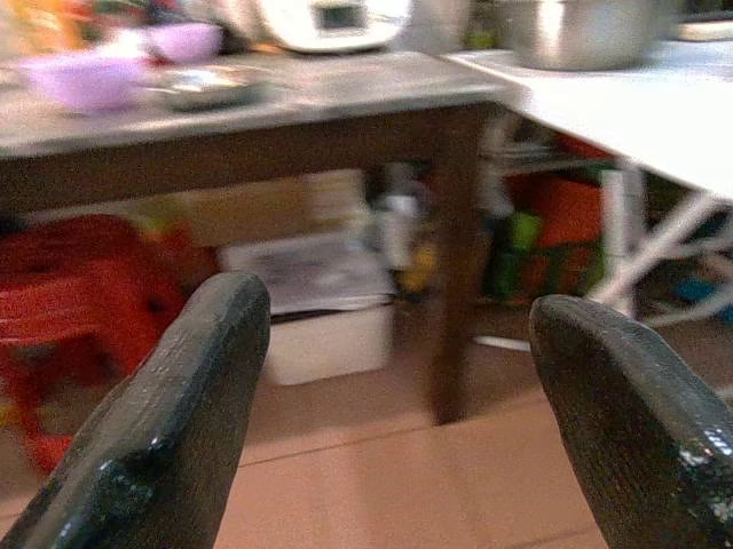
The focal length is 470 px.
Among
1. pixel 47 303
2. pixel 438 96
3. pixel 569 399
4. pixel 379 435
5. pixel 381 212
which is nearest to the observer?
pixel 569 399

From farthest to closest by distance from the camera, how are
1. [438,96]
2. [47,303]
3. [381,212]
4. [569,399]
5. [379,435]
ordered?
[381,212]
[379,435]
[47,303]
[438,96]
[569,399]

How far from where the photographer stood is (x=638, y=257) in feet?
2.316

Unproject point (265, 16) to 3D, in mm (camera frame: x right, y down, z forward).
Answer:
(-206, -498, 898)

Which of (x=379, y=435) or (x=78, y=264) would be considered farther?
(x=379, y=435)

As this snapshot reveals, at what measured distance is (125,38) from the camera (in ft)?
3.199

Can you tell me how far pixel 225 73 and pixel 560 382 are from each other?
2.399ft

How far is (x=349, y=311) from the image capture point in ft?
3.555

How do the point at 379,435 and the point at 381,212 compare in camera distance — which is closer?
the point at 379,435

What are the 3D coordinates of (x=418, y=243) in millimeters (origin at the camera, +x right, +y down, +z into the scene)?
(118, -76, 1171)

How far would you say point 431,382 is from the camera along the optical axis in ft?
3.204

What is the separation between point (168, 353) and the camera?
6.8cm

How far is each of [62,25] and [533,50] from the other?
2.916 feet

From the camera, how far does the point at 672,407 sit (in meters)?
0.062

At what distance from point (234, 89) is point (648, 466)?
25.26 inches

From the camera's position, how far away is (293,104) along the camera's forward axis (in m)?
0.618

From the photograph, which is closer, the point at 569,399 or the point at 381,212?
the point at 569,399

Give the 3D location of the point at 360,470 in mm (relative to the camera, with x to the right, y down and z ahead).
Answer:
(-24, 414, 972)

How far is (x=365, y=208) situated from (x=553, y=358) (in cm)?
120.3

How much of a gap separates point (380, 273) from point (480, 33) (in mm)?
623

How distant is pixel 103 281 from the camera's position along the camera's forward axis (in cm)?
84.9

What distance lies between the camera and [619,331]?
3.07 inches

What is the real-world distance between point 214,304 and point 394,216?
43.11 inches
